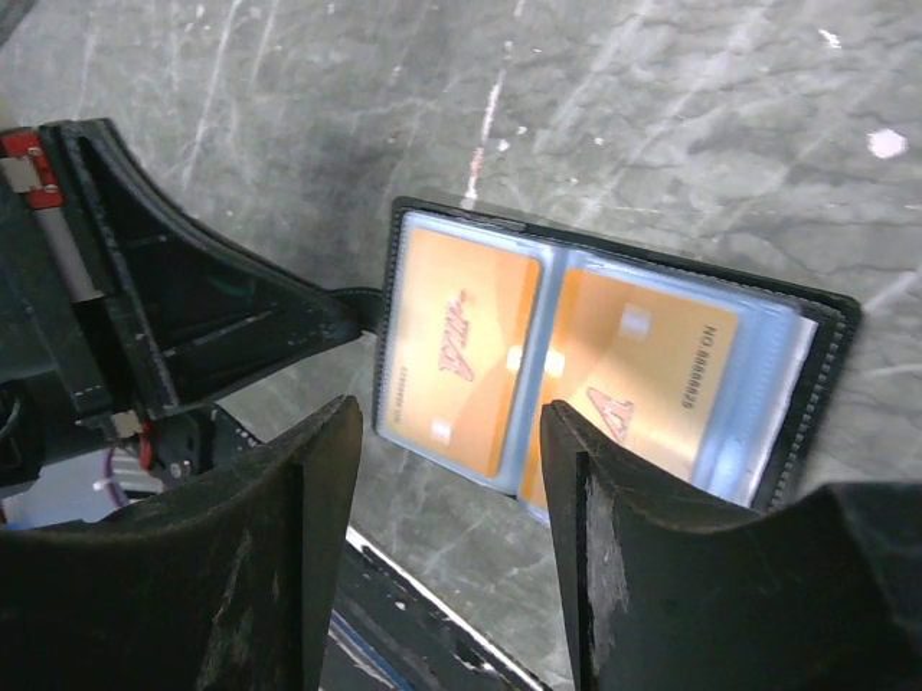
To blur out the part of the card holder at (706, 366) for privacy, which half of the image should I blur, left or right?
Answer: right
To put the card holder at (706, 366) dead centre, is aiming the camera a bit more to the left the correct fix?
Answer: no
